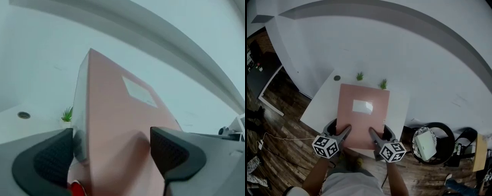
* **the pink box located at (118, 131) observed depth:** 9 cm.
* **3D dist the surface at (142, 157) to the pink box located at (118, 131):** 3 cm.
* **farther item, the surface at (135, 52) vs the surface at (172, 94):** The surface at (172, 94).
